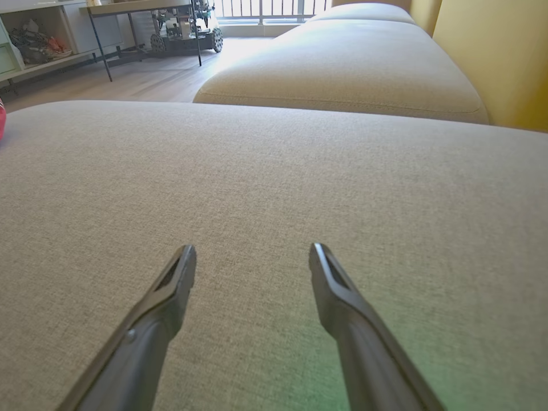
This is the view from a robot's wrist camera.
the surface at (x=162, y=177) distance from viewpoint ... 21.0 centimeters
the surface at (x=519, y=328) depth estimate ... 12.0 centimeters
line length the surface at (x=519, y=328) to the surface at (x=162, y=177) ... 22.1 centimeters
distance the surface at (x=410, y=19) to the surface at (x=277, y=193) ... 168.5 centimeters
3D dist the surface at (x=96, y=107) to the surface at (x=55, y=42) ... 251.0 centimeters
